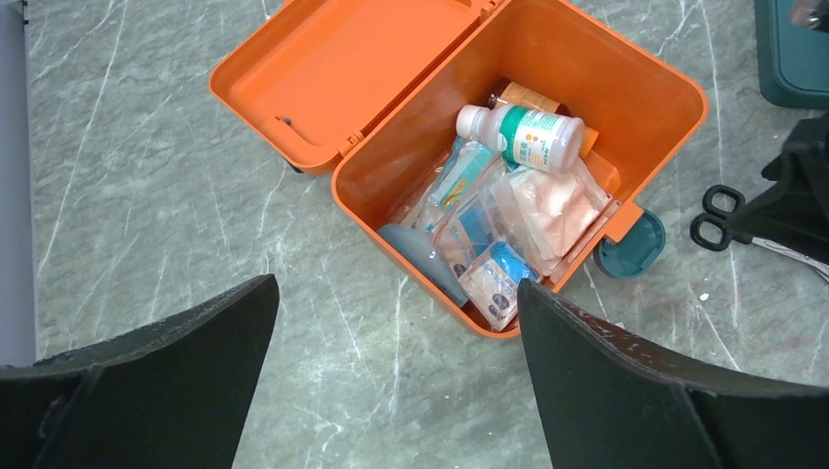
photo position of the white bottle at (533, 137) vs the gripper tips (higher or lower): Higher.
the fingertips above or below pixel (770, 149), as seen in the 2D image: Below.
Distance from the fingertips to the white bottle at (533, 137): 218 millimetres.
